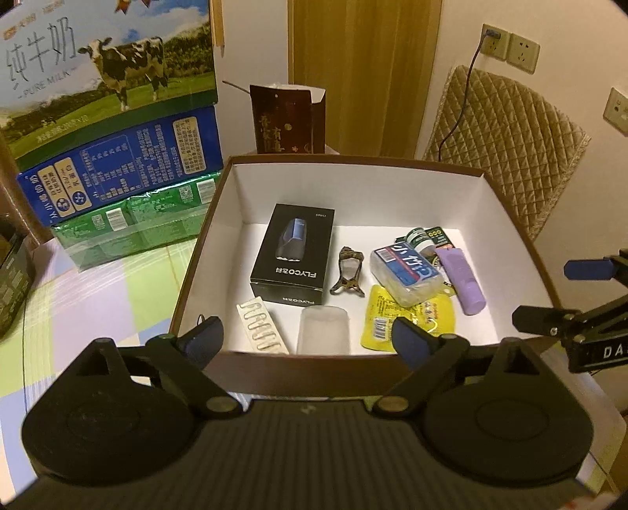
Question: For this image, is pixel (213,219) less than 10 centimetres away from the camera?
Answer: no

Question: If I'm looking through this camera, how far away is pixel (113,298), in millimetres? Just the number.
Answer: 327

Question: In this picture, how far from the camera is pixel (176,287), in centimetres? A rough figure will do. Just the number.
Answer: 34

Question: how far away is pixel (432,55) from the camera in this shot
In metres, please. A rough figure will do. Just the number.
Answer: 0.67

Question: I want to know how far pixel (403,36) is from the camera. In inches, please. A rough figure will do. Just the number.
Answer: 22

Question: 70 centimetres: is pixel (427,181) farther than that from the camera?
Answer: no

